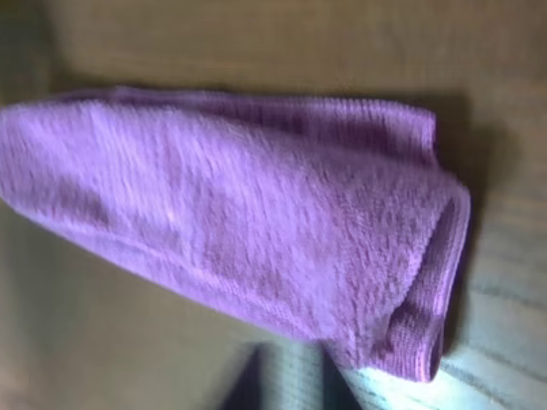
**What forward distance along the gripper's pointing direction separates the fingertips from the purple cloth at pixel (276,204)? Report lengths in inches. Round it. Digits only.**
4

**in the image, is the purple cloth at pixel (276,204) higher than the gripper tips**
yes

